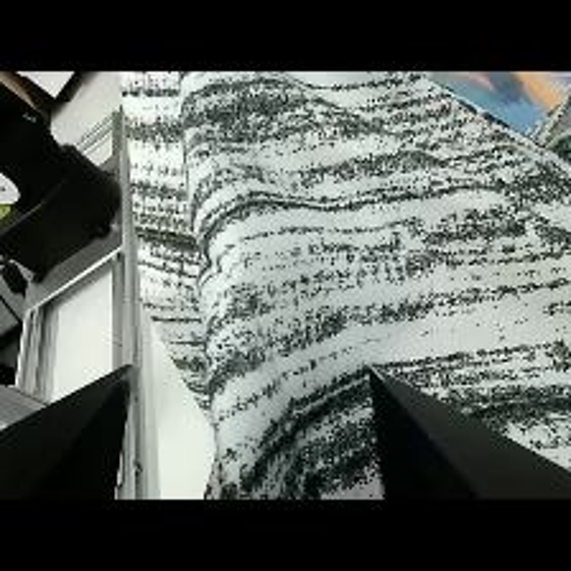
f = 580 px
- the point at [39, 133] distance to camera: 59.4 cm
- the point at [29, 177] observed depth: 59.3 cm
- measured depth of the point at [36, 480]: 11.2 cm
- depth reading for the point at [54, 325]: 66.2 cm
